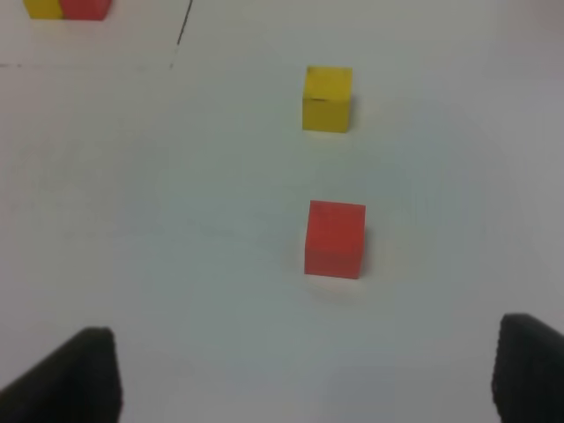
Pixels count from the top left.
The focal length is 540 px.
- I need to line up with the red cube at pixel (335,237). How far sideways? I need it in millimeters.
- right by 40 mm
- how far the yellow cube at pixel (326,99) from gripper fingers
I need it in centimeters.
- 35.5 cm
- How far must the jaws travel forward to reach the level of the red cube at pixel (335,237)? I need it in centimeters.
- 23.5 cm
